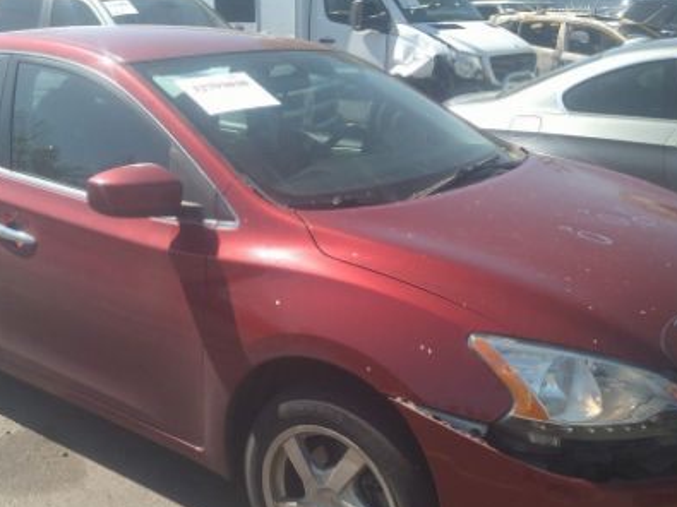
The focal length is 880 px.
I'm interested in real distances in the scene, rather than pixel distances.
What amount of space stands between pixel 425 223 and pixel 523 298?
46 centimetres

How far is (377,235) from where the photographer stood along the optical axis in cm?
254

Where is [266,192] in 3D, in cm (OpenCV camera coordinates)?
(-23, -19, 276)

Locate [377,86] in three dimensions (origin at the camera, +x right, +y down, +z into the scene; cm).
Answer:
(16, -71, 378)

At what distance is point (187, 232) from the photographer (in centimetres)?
275

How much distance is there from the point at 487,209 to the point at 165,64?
1291mm

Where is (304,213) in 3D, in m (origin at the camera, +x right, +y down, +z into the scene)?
(-0.10, -0.12, 2.67)

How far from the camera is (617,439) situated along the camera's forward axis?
2.13m

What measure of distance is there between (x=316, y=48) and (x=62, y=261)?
149cm

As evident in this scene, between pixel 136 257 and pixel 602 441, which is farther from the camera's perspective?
pixel 136 257

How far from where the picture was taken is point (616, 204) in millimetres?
3056

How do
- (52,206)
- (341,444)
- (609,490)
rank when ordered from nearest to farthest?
(609,490), (341,444), (52,206)

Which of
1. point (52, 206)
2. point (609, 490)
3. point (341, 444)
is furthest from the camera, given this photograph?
point (52, 206)

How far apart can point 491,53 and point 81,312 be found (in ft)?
26.3

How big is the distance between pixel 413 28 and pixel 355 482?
28.0 ft

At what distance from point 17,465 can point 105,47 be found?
1666 mm

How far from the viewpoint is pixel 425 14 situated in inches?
431

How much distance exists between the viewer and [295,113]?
3.22 m

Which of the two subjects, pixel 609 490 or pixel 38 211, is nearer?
pixel 609 490

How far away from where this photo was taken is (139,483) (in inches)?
130

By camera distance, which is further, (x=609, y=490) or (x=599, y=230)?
(x=599, y=230)

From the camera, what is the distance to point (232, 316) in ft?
8.58

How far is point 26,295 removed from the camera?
324cm
